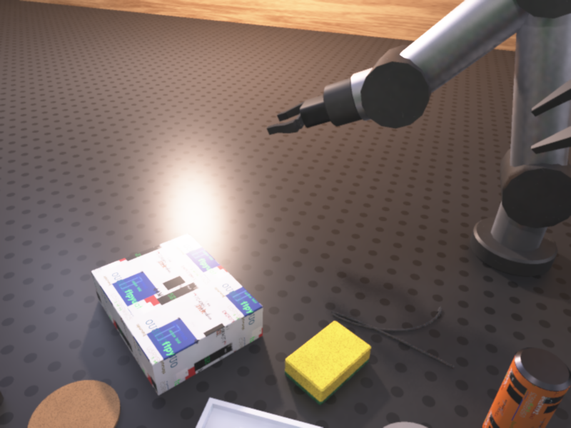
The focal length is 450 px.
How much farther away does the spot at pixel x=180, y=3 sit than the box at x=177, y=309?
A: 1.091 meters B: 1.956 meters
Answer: B: 1.956 meters
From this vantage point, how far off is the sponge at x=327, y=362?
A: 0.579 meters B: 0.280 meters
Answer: A: 0.579 meters
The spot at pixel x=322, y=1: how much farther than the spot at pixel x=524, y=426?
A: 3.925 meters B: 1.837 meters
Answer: B: 1.837 meters
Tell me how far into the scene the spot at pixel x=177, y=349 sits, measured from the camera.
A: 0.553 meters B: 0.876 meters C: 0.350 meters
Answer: A: 0.553 meters
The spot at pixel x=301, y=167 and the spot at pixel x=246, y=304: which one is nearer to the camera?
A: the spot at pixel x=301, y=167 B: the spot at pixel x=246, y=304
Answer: B: the spot at pixel x=246, y=304
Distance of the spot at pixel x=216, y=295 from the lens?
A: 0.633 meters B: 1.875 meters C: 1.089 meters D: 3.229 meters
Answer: A: 0.633 meters
